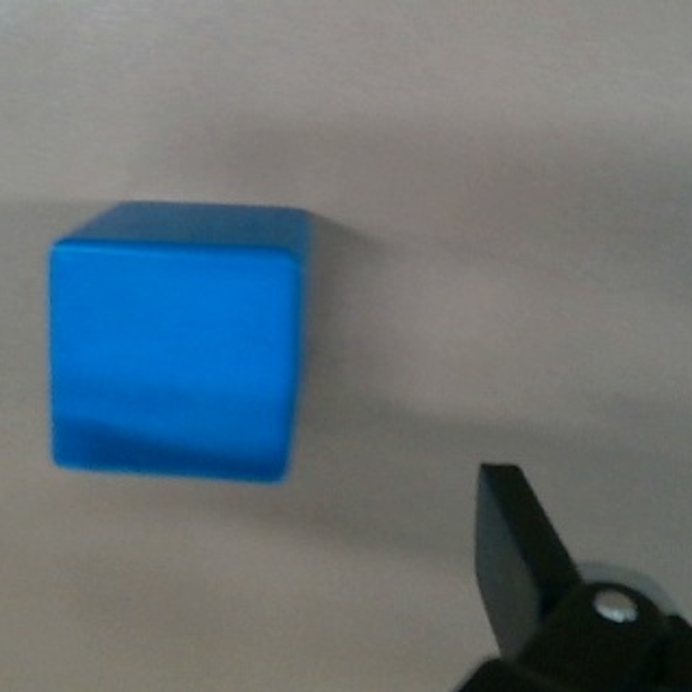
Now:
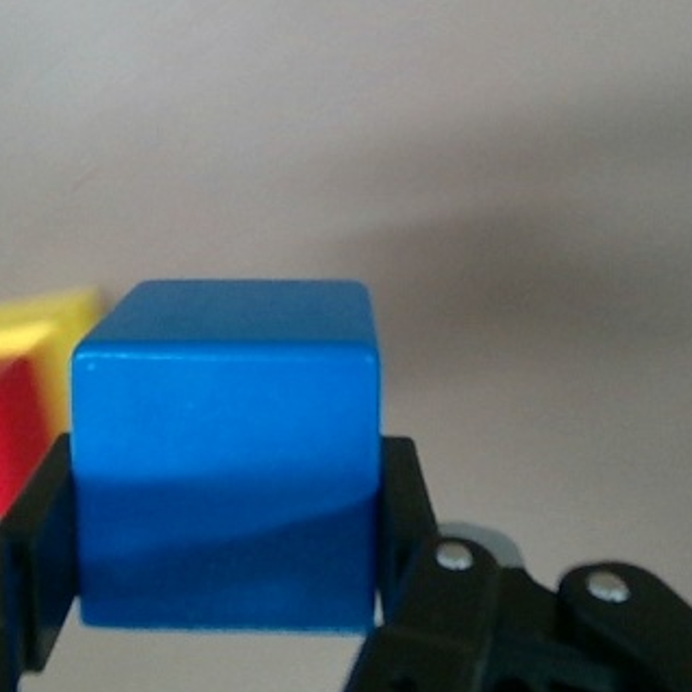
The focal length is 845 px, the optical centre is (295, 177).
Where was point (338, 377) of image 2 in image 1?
moved
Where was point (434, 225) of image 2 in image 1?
out of view
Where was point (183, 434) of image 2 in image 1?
moved
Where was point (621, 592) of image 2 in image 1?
on the gripper
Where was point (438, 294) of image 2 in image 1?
out of view
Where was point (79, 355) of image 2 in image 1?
moved
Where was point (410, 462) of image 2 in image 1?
on the gripper
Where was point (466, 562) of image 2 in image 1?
on the gripper
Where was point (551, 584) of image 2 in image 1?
on the gripper
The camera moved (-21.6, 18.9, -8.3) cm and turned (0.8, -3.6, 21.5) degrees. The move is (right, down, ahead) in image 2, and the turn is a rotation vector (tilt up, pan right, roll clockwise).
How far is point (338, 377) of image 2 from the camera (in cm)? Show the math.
Match in image 1: it moved, so can't triangulate
Depth ≈ 13.4 cm
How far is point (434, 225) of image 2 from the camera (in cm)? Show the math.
Match in image 1: out of view, so can't triangulate
Depth ≈ 33.9 cm
